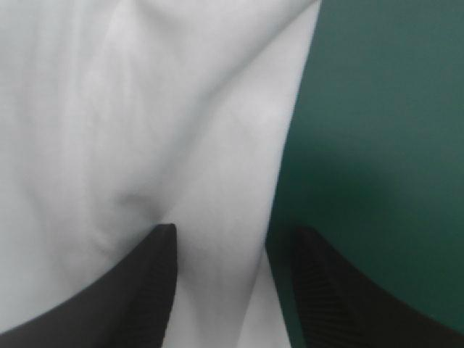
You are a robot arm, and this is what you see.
The T-shirt at x=145, y=130: how far in front of the fingers, along the direction the hand points, in centimetres?
1.3
What lateral and vertical jog brings the TCP onto the line toward the T-shirt at x=145, y=130, in centimetres? Positive means right and down.
[-3.0, -3.9]
